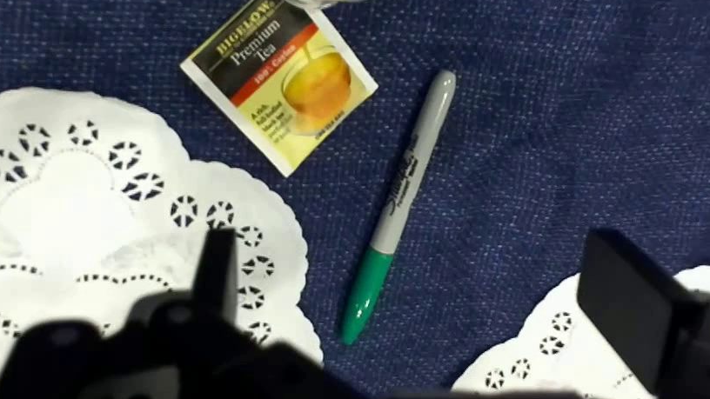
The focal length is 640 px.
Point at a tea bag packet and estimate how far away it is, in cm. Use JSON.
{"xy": [282, 82], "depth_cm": 25.6}
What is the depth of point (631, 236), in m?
0.329
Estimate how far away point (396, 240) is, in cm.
28.3
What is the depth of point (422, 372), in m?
0.326
